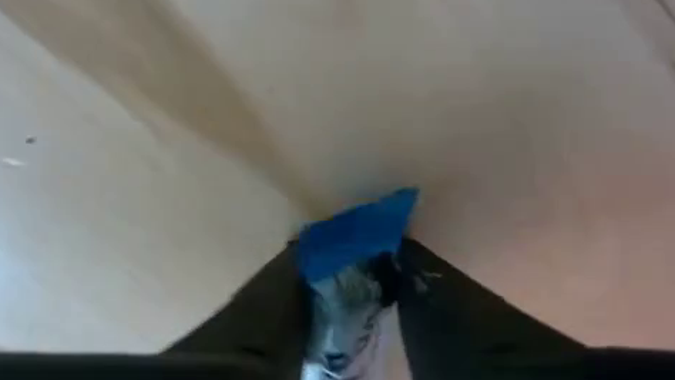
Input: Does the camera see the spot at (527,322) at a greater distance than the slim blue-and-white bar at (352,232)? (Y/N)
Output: N.
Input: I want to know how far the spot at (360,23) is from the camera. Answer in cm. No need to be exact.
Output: Looks like 8 cm.
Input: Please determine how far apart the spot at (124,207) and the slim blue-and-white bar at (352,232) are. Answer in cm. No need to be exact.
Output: roughly 5 cm
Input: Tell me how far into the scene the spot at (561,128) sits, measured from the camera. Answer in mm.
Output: Approximately 89 mm.
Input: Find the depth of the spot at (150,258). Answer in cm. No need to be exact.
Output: About 10 cm from the camera.
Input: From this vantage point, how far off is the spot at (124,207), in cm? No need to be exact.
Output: Its depth is about 9 cm.
